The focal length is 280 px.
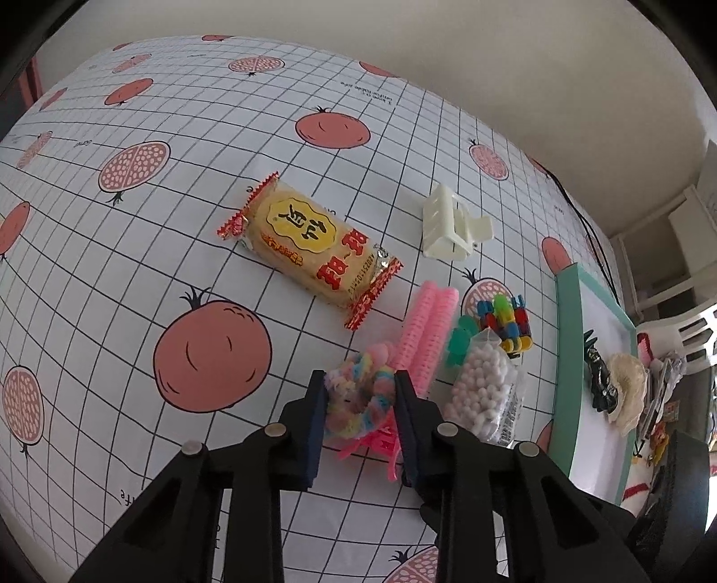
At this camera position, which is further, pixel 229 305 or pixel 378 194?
pixel 378 194

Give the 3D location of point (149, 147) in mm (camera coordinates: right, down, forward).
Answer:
(-179, -139, 156)

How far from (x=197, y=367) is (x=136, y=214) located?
12.1cm

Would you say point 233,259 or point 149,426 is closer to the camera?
point 149,426

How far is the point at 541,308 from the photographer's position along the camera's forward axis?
0.23 metres

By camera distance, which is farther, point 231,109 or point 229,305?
point 231,109

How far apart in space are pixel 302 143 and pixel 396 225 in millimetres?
108

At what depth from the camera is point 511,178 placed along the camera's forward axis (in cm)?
28.8

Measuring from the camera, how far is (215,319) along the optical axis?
0.461ft

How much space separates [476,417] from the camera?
0.12 m

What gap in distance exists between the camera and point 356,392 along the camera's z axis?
111 millimetres

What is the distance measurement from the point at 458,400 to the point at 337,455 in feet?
0.24

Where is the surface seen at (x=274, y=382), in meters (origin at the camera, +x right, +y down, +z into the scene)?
(-0.045, 0.040, 0.141)

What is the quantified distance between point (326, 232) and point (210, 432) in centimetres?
12.8

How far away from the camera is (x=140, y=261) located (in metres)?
0.13

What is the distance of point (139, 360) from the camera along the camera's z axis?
11.9cm

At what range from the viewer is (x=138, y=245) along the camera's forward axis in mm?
135

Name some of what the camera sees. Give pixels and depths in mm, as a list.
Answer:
- fluffy pastel scrunchie (354, 406): 110 mm
- colourful block toy (504, 323): 163 mm
- rice cracker packet (309, 249): 143 mm
